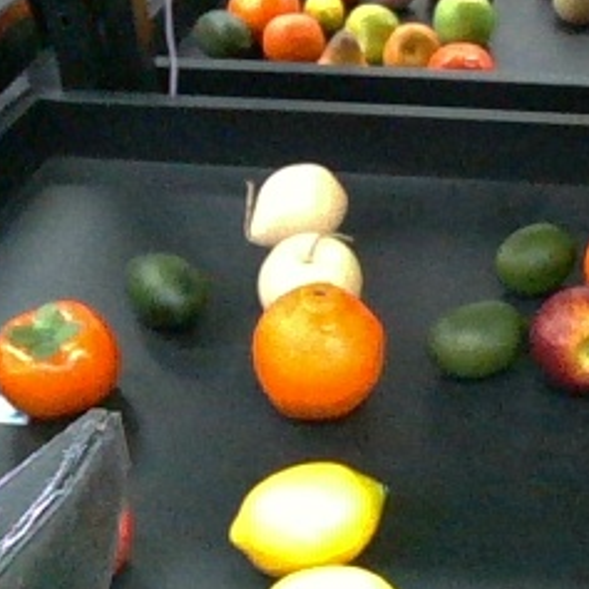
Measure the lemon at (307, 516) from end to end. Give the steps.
True span ≈ 9.7 cm
Opposite edges: (230, 533), (386, 500)
Span in pixels = √((386 − 230)² + (533 − 500)²) = 159 px
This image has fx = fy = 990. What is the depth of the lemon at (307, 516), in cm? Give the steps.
Depth = focal length × true span / span in pixels = 990 × 9.7 / 159 = 60.4 cm
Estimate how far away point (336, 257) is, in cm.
80.7
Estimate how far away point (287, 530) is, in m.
0.589
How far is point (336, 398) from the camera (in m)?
0.708
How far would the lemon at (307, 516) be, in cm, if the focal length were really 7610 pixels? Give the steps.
Depth = focal length × true span / span in pixels = 7610 × 9.7 / 159 = 464.3 cm
